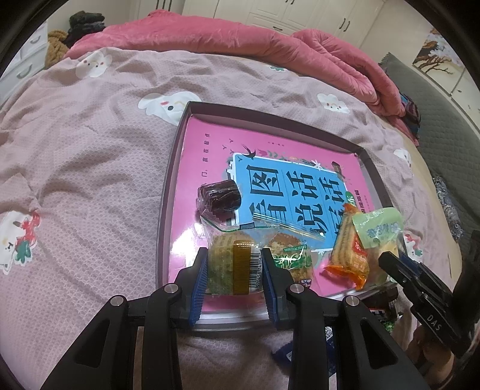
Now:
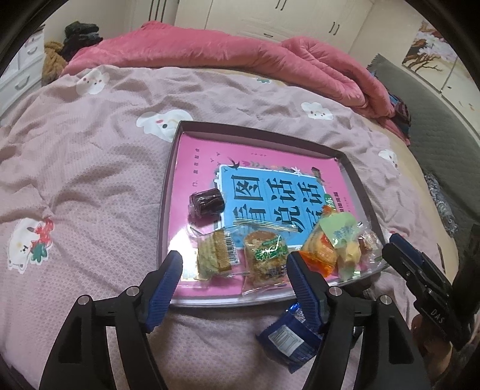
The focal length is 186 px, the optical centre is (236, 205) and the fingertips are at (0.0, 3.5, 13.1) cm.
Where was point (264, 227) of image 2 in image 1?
[286, 230]
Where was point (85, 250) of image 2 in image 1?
[71, 251]
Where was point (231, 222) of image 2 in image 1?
[247, 221]
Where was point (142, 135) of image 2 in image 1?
[144, 117]
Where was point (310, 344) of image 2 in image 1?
[331, 362]
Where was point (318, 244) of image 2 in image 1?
[349, 254]
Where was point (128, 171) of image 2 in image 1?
[125, 157]
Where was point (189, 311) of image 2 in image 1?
[196, 333]
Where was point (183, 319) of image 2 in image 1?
[188, 341]
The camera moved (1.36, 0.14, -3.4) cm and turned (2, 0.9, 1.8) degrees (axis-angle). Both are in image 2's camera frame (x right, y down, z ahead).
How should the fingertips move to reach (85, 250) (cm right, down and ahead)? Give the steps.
Match in image 1: (71, 251)
Lens distortion: too large to triangulate
Depth ≈ 13.3 cm
Right of the camera ≈ -14.8 cm
Down from the camera ≈ 4.4 cm
Offset = (right, down, depth) − fingertips = (-14.8, 4.4, 13.3) − (0.0, 3.5, 13.1) = (-14.8, 0.9, 0.2) cm
Between the fingers? no
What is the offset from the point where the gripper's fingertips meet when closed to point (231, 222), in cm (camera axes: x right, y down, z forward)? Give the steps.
Match in image 1: (247, 221)
Lens distortion: small
With the camera's turn undone = (247, 221) rotated by (-2, -0.9, -1.8) degrees = (245, 227)
Disparity in x = 245 − 231 = 14 px
Pixels from centre = 245 − 236 = 9 px
Depth = (focal length × move right − pixels from centre × move ahead) ÷ disparity = (186 × 1.36 − 9 × (-3.4)) ÷ 14 = (252.96 − (-30.6)) ÷ 14 = 283.56 ÷ 14 = 20.3 cm
Right of the camera = (x − centre x) × depth ÷ focal length = (231 − 236) × 20.3 ÷ 186 = -0.5 cm
Down from the camera = (y − centre y) × depth ÷ focal length = (222 − 205) × 20.3 ÷ 186 = 1.9 cm
Offset = (right, down, depth) − fingertips = (-0.5, 1.9, 20.3) − (0.0, 3.5, 13.1) = (-0.5, -1.6, 7.2) cm
Between the fingers? no
